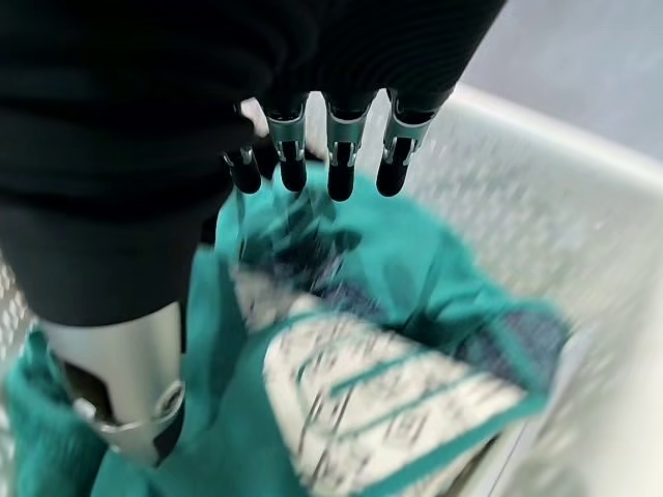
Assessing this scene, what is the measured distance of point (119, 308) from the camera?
0.211ft

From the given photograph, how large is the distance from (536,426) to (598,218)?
0.168m

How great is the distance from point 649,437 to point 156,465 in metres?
0.190

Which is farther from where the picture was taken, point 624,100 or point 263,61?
point 624,100

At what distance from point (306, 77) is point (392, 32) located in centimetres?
2.2

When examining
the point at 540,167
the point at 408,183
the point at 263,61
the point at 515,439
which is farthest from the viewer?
the point at 408,183

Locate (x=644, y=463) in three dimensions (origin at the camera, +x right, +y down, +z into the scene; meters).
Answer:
(0.135, 0.083, 0.132)

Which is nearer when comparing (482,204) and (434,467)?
(434,467)

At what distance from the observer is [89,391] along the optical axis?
7.1cm

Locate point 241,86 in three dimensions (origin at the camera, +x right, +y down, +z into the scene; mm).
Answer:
(-14, -33, 61)

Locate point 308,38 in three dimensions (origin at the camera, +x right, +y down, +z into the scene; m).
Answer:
(-0.002, -0.045, 0.065)

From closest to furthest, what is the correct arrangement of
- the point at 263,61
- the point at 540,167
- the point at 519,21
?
the point at 263,61
the point at 540,167
the point at 519,21

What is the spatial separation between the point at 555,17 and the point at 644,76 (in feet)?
0.432

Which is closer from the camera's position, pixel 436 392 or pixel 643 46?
pixel 436 392

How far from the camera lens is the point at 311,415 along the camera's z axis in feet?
0.541

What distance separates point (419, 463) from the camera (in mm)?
148

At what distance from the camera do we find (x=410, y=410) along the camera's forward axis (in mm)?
157

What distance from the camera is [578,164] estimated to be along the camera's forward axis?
0.769 feet

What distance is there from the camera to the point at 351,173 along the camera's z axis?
0.170m

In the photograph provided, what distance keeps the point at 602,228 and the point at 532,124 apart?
90 mm

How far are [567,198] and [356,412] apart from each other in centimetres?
22.2

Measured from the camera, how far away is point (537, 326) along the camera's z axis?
22.5cm

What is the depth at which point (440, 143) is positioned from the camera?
0.296 metres
